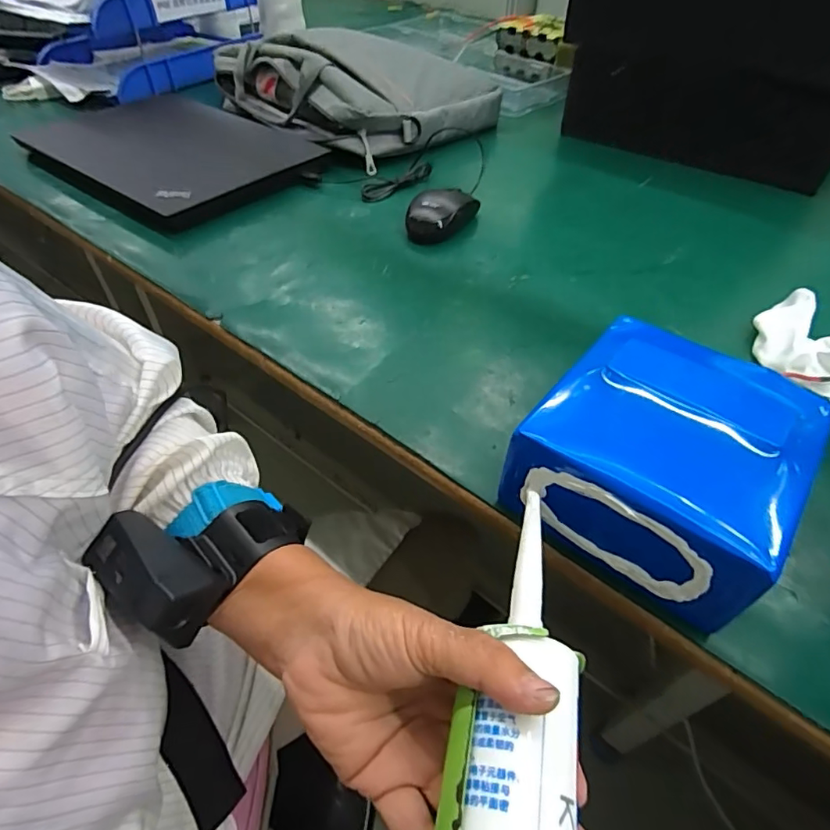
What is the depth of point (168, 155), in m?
0.690
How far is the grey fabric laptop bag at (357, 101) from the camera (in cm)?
81.1
